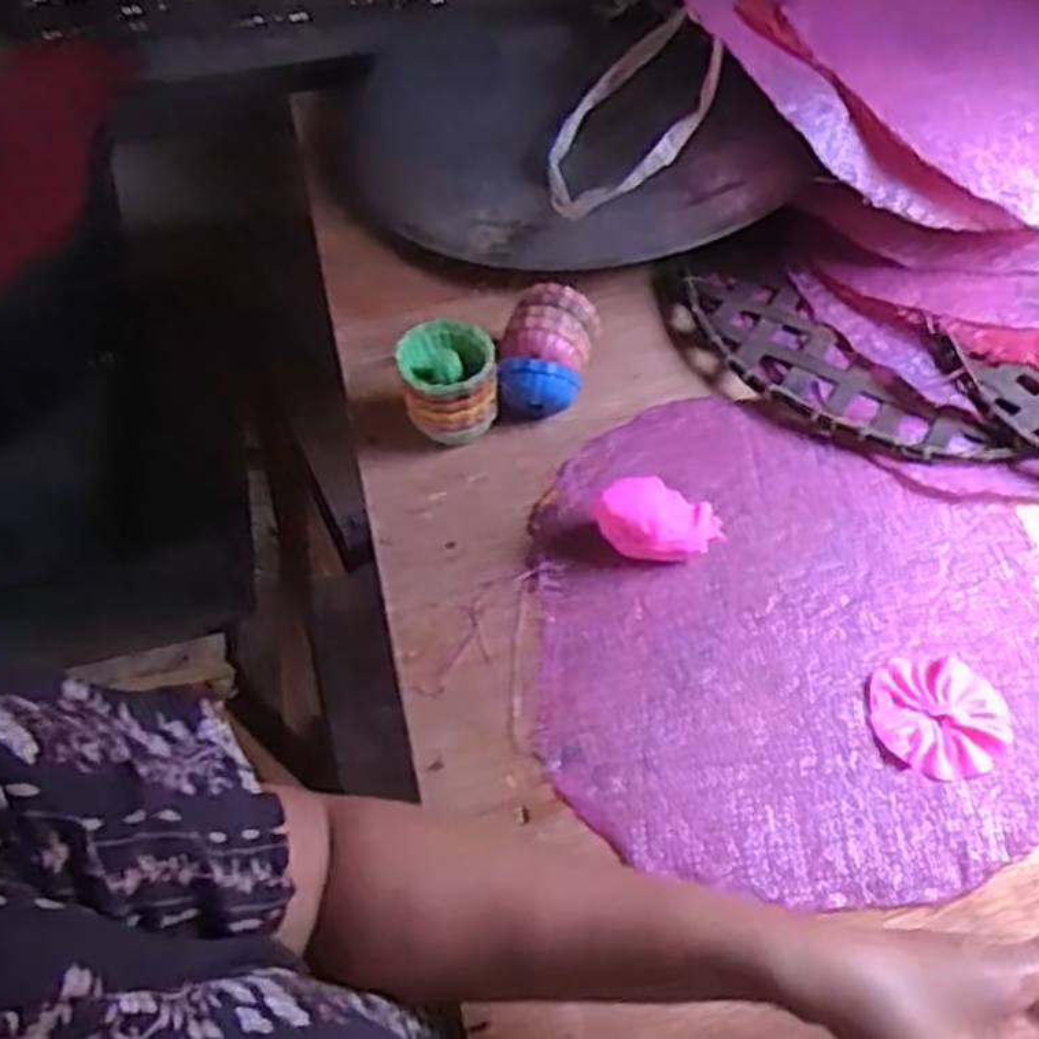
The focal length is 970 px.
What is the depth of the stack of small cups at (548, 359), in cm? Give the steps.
Edges: (564, 284), (520, 420)
Actual span ≈ 10.3 cm
Span in pixels = √((564 - 520)² + (420 - 284)²) = 143 px
Distance from the camera = focal length × actual span / span in pixels = 970 × 10.3 / 143 = 69.9 cm
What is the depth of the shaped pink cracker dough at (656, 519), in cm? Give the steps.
Edges: (598, 494), (708, 549)
Actual span ≈ 7.8 cm
Span in pixels = √((708 - 598)² + (549 - 494)²) = 123 px
Distance from the camera = focal length × actual span / span in pixels = 970 × 7.8 / 123 = 61.5 cm
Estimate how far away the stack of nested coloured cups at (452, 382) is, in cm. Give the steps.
Edges: (447, 318), (447, 446)
Actual span ≈ 8.9 cm
Span in pixels = 446 - 318 = 128 px
Distance from the camera = focal length × actual span / span in pixels = 970 × 8.9 / 128 = 67.4 cm
